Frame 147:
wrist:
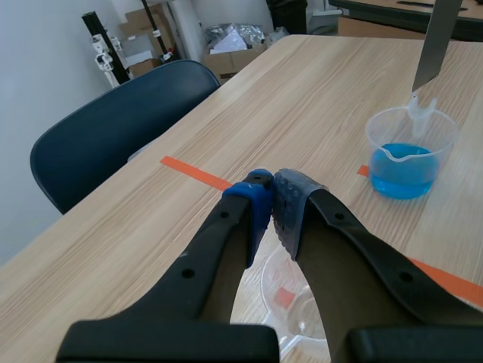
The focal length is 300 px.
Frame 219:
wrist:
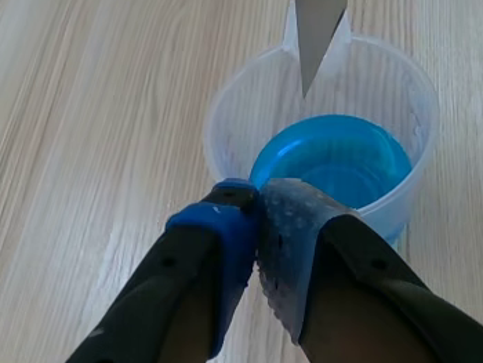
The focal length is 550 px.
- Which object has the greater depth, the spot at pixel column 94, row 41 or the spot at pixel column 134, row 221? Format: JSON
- {"value": "spot at pixel column 94, row 41"}
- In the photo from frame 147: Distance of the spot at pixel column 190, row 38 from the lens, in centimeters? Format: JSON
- {"value_cm": 235.2}
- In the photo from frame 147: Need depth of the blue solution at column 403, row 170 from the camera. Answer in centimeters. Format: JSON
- {"value_cm": 33.5}
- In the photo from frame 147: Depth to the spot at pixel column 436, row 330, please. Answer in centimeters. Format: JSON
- {"value_cm": 4.3}
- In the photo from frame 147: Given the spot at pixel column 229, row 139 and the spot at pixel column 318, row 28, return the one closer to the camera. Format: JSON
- {"value": "spot at pixel column 229, row 139"}
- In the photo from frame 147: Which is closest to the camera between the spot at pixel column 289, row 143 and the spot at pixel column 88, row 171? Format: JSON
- {"value": "spot at pixel column 289, row 143"}
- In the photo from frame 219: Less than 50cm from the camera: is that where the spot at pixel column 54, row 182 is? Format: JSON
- {"value": true}
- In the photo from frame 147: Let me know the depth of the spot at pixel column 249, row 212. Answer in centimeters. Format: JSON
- {"value_cm": 9.8}
